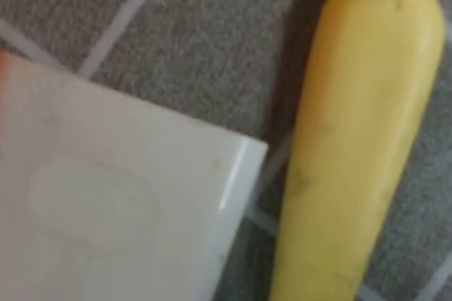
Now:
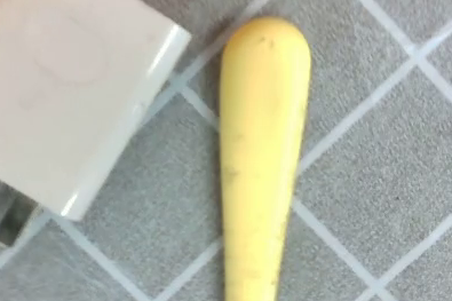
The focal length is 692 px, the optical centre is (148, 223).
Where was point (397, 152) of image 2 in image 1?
out of view
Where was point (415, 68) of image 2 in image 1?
out of view
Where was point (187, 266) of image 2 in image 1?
out of view
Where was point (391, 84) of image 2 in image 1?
out of view
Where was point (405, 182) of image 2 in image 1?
out of view
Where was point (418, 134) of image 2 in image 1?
out of view
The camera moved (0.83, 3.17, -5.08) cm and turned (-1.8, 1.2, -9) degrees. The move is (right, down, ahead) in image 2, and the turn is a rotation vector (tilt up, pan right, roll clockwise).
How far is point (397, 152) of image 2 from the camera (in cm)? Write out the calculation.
In image 1: out of view, so can't triangulate
Depth ≈ 18.3 cm
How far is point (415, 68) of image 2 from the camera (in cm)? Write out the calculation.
In image 1: out of view, so can't triangulate
Depth ≈ 18.0 cm
